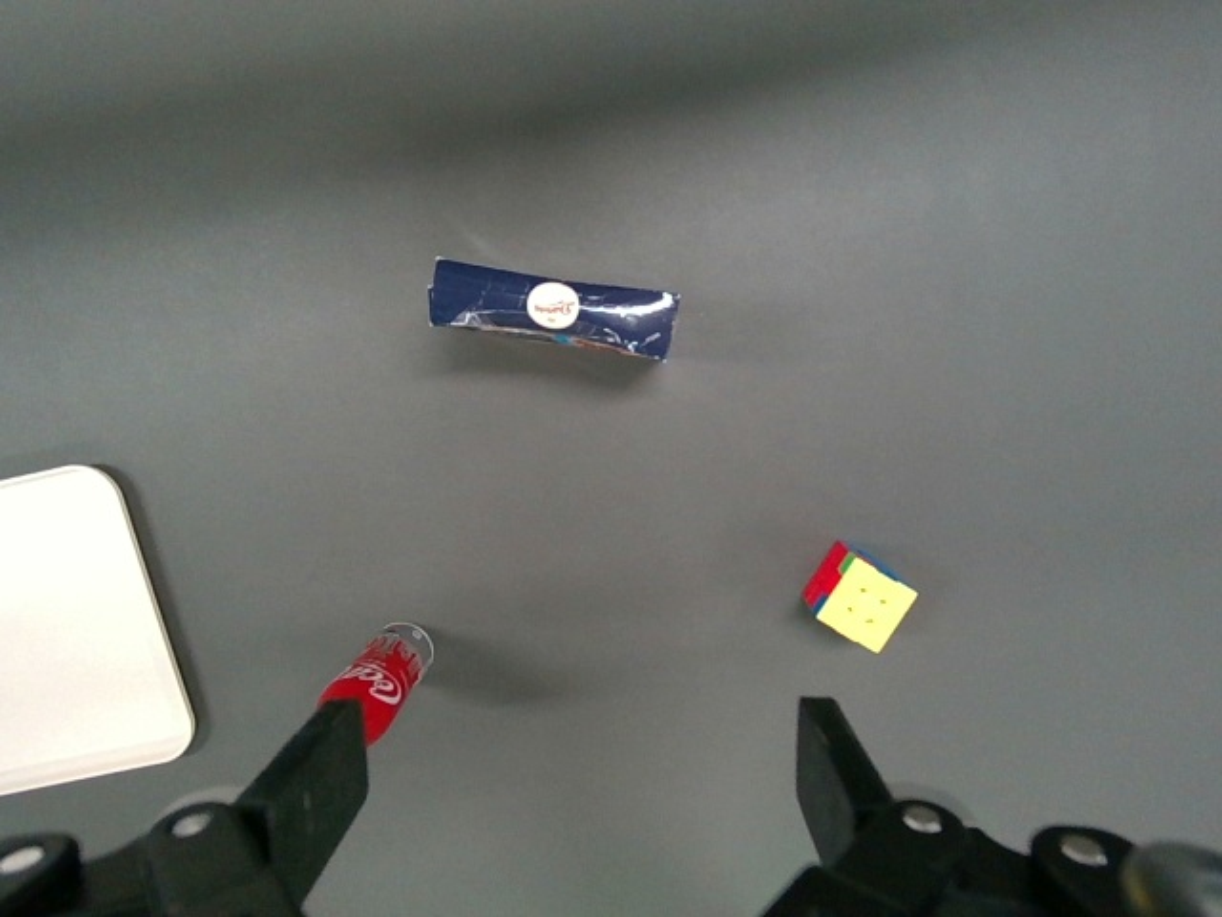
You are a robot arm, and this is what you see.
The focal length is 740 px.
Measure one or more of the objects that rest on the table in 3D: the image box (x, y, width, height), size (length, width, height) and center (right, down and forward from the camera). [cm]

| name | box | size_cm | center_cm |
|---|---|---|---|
| rubik's cube | [802, 541, 114, 112] | [6.6, 5.9, 5.8] | [19.0, 10.3, 57.6] |

